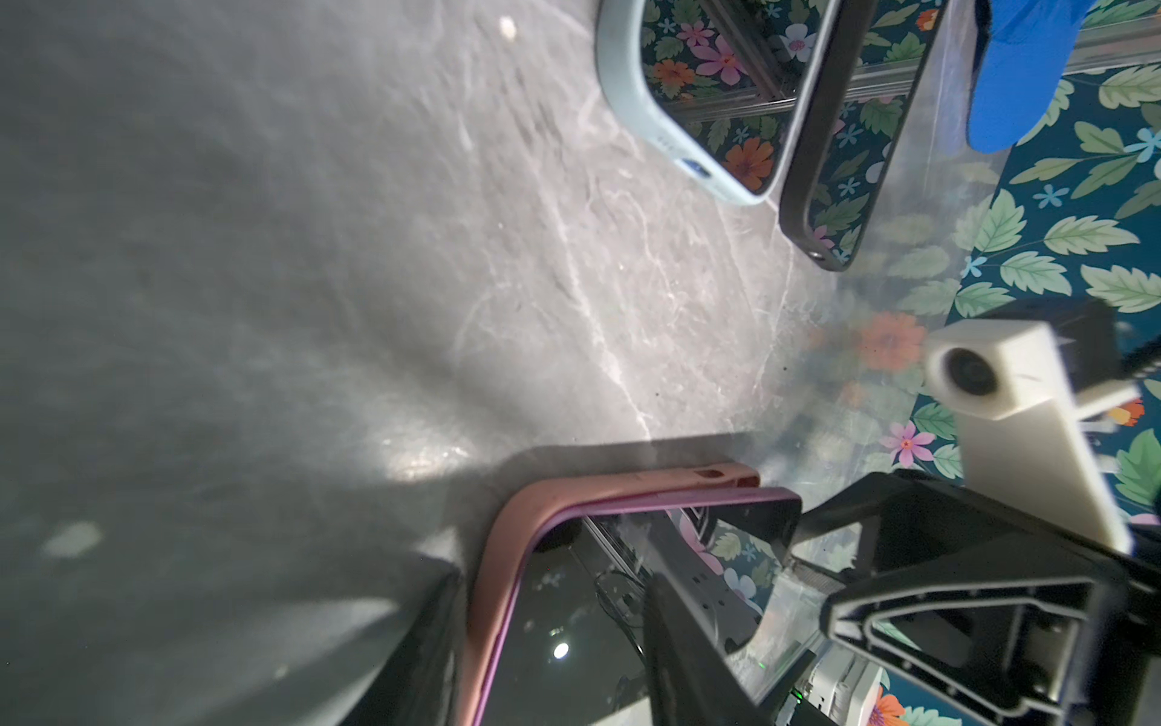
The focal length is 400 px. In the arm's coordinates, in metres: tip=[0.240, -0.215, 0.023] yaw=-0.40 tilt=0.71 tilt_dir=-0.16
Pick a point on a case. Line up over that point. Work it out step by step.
Case: pixel (496, 552)
Where the gripper would land: (548, 596)
Gap right in the image ≈ -0.008 m
Gap up in the image ≈ 0.011 m
Image right, in the arm's axes = (cos(yaw), sin(yaw)) = (cos(-0.40), sin(-0.40)) = (0.921, -0.389)
Image up, in the arm's axes = (-sin(yaw), cos(yaw)) = (0.389, 0.921)
Move = gap right × image right + gap up × image up = -0.008 × (0.921, -0.389) + 0.011 × (0.389, 0.921) = (-0.003, 0.013) m
New position = tip + move = (0.240, -0.215) + (-0.003, 0.013) = (0.237, -0.202) m
Distance to move = √((-0.003)² + 0.013²) = 0.013 m
Lined up before the move (within 0.02 m)? 0.013 < 0.02, so yes
